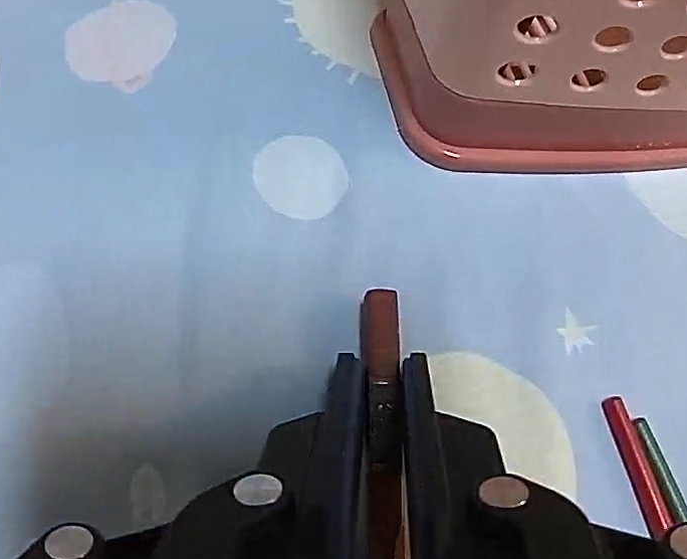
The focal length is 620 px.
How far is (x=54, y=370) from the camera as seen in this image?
12.4 cm

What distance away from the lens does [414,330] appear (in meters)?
0.136

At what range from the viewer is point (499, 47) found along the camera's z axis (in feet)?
0.403

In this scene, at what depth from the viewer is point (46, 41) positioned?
0.163 metres

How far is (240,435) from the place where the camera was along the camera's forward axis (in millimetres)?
123

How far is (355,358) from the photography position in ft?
0.402

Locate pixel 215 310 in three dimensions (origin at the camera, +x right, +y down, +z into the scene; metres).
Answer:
(-0.028, 0.007, 0.134)

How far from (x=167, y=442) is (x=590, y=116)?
0.413 ft

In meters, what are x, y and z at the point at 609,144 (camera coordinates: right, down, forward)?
(0.073, -0.036, 0.155)

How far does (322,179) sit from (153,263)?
0.046 meters

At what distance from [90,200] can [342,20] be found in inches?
3.58

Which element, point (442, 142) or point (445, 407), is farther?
point (442, 142)

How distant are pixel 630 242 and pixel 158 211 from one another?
120 mm

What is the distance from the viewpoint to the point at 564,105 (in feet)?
0.458

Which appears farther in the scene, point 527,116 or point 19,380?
point 527,116

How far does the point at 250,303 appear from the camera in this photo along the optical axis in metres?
0.135

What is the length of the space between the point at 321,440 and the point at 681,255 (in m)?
0.116

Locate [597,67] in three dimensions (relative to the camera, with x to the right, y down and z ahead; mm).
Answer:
(58, -48, 128)

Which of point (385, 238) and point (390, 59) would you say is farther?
point (390, 59)

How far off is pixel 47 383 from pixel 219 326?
41 millimetres

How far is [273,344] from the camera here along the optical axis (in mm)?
132

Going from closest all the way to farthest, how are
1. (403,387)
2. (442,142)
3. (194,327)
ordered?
(403,387), (194,327), (442,142)

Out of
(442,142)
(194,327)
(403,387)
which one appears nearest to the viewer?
(403,387)
